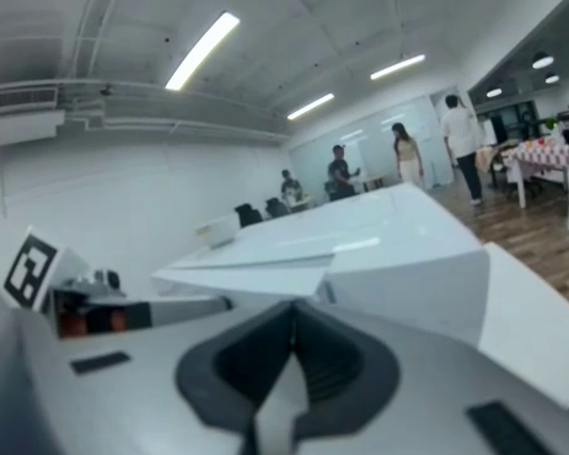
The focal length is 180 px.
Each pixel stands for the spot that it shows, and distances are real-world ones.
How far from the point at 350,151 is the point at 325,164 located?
0.815 meters

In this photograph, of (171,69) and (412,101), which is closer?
(171,69)

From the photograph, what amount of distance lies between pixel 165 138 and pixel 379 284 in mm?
3927

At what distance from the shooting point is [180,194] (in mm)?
3001

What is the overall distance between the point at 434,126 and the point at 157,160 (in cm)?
593.4

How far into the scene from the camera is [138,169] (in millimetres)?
2483

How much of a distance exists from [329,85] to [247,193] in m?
3.739

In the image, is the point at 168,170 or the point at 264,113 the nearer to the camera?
the point at 168,170

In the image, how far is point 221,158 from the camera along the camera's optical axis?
149.64 inches

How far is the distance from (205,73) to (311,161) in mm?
3561

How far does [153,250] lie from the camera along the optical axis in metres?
2.538

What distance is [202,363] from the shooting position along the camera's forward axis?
0.047 m

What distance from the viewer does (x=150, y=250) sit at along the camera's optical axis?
8.232 ft

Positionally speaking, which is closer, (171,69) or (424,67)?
(171,69)

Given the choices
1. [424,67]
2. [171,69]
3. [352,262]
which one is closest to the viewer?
[352,262]

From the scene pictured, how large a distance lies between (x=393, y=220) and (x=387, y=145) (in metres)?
5.043

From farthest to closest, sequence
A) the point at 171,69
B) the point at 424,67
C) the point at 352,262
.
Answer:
the point at 424,67
the point at 171,69
the point at 352,262

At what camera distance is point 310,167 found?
17.371 ft

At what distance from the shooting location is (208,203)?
342.1 cm

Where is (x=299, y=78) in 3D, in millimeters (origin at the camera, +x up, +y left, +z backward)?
(3656, -336, -3720)

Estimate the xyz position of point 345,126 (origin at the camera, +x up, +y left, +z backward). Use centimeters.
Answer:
(272.9, -165.7, -441.6)

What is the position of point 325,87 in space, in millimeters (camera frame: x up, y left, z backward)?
(3815, -1095, -4204)

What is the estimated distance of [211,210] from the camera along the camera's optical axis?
3454 mm
